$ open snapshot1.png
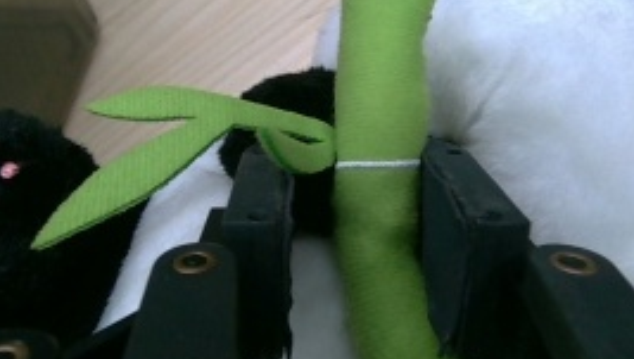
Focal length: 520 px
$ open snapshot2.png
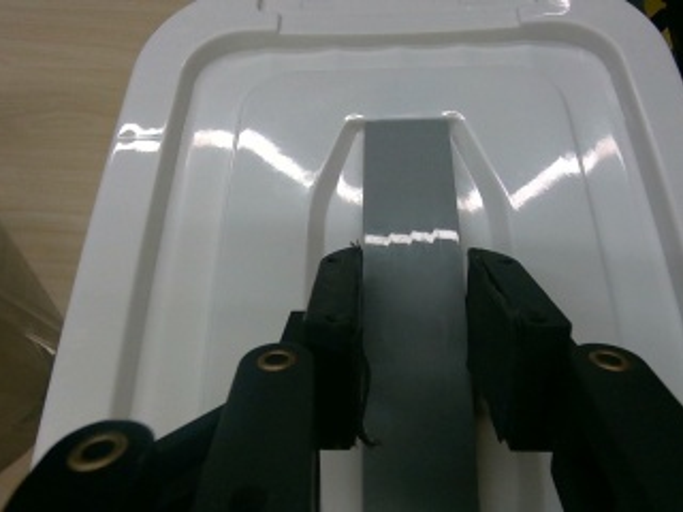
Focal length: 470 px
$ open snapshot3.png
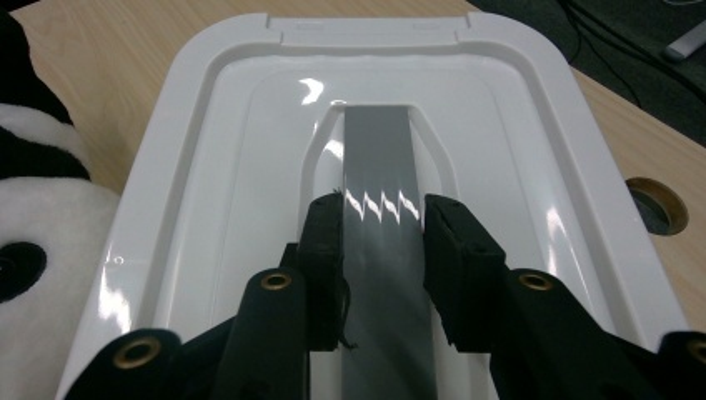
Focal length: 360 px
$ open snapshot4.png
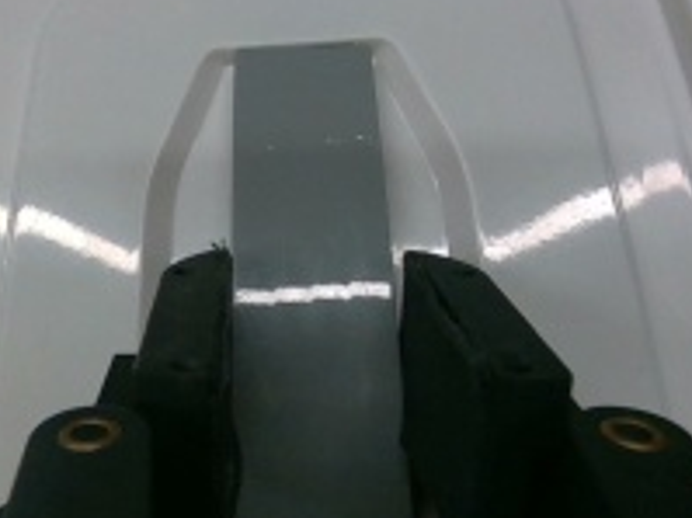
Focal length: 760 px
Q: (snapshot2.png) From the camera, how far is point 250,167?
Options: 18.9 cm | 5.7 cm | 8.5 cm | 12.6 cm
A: 18.9 cm
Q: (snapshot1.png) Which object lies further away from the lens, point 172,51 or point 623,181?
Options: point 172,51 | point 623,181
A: point 172,51
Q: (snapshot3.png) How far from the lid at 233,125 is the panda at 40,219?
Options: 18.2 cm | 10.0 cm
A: 10.0 cm
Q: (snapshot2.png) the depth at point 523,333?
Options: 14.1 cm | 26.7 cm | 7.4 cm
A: 7.4 cm
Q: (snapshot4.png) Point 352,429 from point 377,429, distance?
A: 0.3 cm
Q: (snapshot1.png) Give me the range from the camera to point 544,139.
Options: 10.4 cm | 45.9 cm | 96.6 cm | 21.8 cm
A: 10.4 cm
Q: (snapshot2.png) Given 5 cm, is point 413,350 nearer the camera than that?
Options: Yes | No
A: No
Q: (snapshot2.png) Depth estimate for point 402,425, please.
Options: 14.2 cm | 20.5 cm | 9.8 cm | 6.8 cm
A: 9.8 cm
